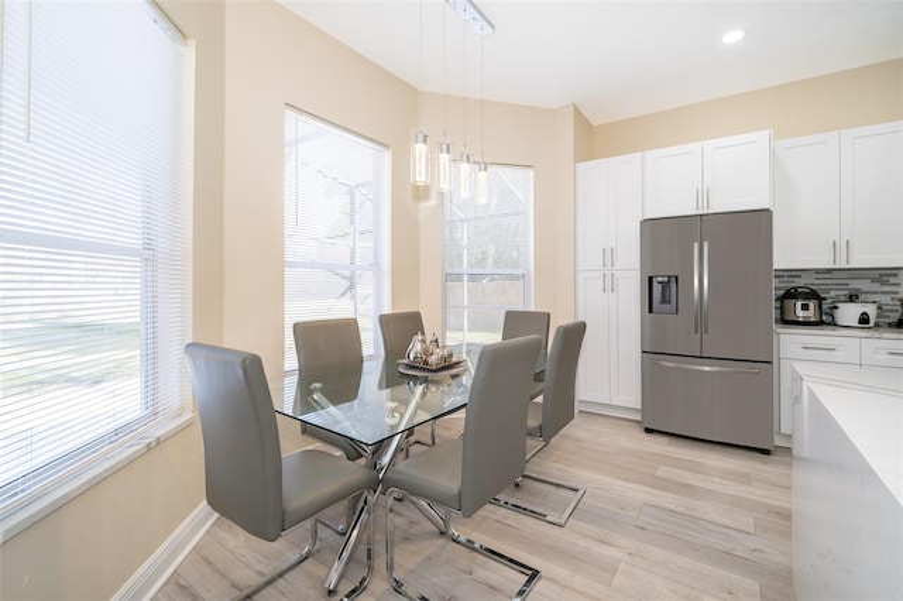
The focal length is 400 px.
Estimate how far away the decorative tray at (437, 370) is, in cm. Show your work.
Edge pixels: (398, 369), (463, 365)
Real span ≈ 37.4 cm
Span in pixels = sqrt((463 - 398)^2 + (369 - 365)^2) = 65 px
Distance from the camera = focal length * real span / span in pixels = 400 * 37.4 / 65 = 230.2 cm
